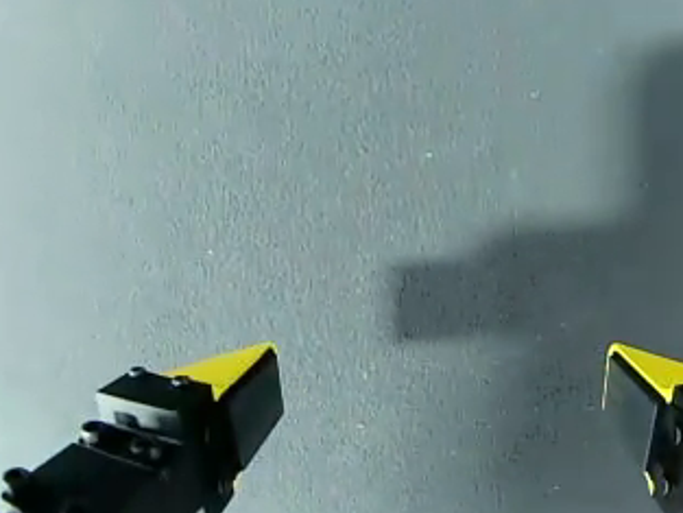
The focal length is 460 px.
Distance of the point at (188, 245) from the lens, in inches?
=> 6.4 in.
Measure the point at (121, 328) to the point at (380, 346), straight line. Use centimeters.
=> My estimate is 10.3 cm.
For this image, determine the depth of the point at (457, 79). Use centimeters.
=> The depth is 15.0 cm.
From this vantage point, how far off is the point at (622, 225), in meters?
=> I'd say 0.149 m.
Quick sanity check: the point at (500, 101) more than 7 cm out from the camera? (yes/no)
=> yes
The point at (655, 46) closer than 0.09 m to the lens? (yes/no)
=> no
